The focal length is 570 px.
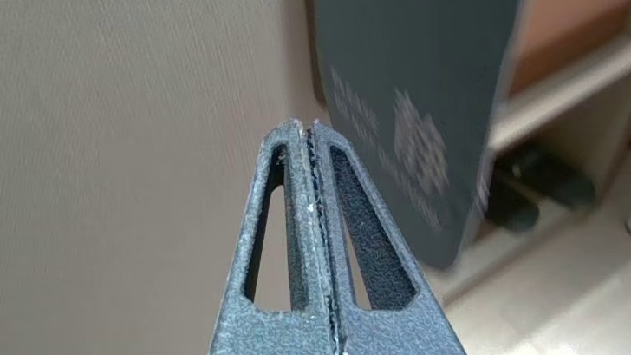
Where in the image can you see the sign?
(419,61)

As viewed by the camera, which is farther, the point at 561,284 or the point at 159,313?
the point at 561,284

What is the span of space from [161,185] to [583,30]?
32.49 inches

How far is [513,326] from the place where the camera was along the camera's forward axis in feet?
3.635

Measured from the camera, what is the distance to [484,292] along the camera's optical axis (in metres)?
1.154

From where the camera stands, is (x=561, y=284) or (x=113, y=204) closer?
(x=113, y=204)

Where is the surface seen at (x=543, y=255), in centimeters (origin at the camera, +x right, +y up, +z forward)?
(45.2, -15.7, 119.9)

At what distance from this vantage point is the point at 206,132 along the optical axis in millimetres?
237

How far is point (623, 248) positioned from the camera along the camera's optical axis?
1201 millimetres

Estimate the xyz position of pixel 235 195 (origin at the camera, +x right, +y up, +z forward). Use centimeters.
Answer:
(-4.0, -0.9, 27.2)

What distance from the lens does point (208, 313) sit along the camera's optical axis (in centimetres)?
32.3

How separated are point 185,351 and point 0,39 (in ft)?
0.733

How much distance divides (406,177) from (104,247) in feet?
0.470

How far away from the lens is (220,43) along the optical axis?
0.699 ft

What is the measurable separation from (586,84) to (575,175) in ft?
1.128

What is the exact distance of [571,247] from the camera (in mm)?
1208

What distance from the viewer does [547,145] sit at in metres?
1.236

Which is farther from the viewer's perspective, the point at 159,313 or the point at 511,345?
the point at 511,345
